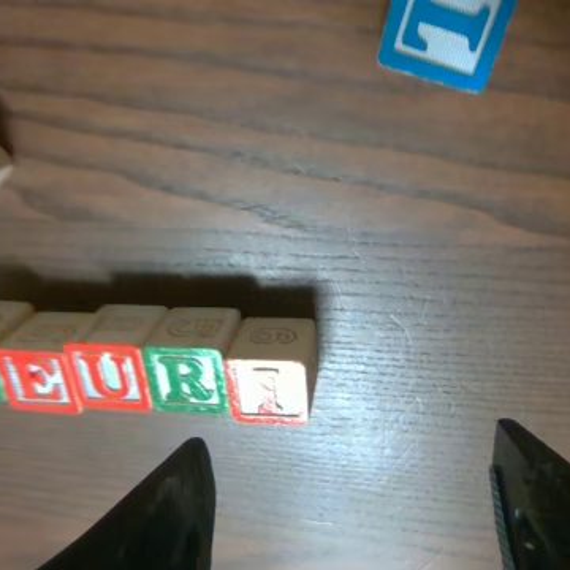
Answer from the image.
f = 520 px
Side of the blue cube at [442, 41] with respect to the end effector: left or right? right
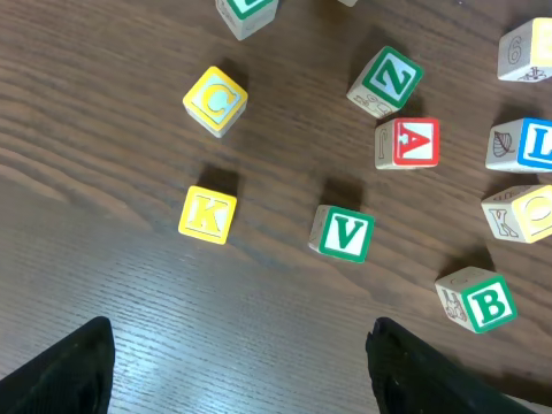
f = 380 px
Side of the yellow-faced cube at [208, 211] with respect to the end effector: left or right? left
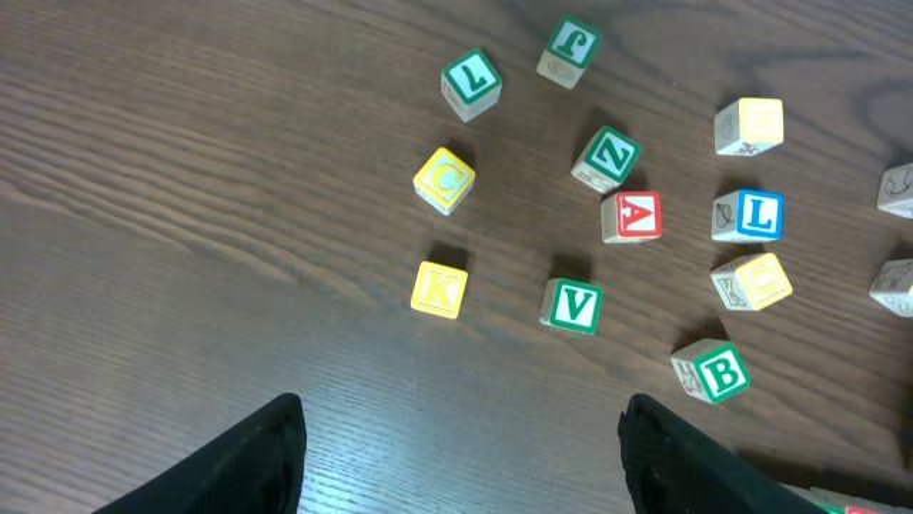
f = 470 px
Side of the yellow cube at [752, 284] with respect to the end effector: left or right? right
